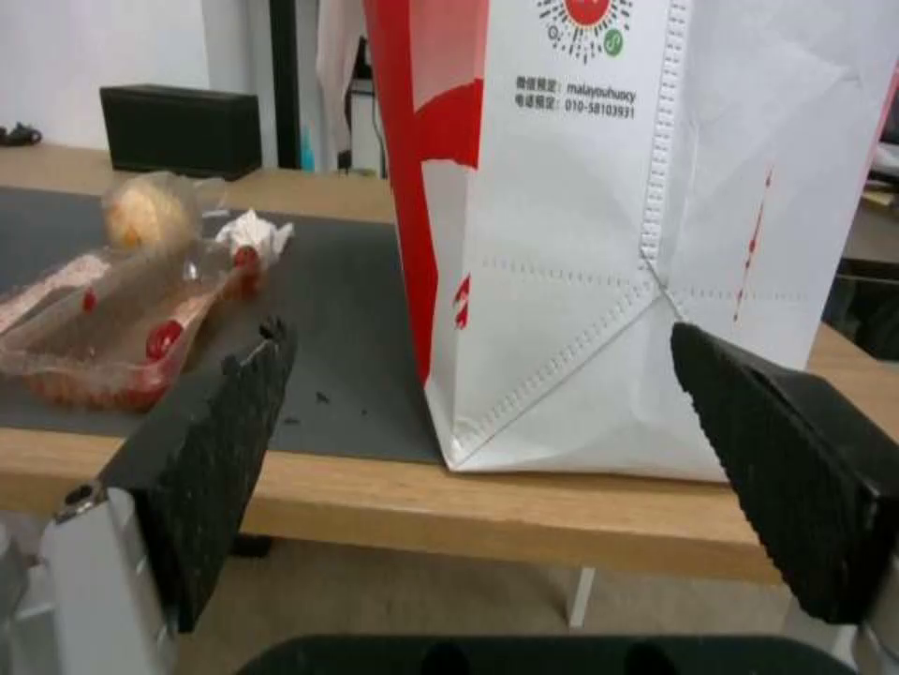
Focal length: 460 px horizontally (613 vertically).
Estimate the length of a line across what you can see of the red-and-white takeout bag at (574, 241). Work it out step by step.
Actual size: about 24.7 cm
Edges: (400, 241), (847, 241)
Size in the image = 847 - 400 = 447 px
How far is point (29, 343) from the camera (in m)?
0.298
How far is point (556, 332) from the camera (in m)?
0.247
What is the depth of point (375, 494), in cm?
26.7
